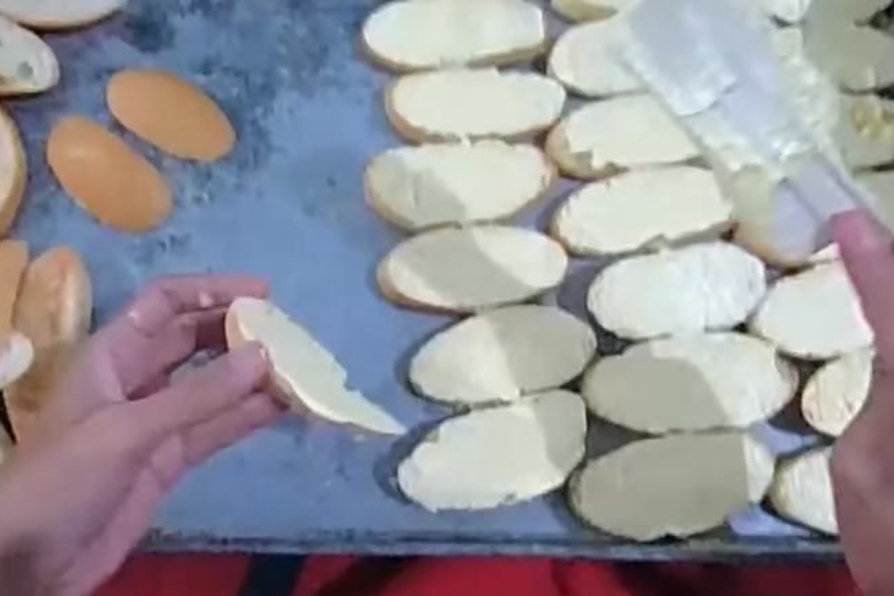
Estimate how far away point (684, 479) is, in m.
0.40
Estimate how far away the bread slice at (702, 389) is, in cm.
41.3
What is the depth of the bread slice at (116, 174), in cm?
45.4
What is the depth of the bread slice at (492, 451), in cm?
40.5
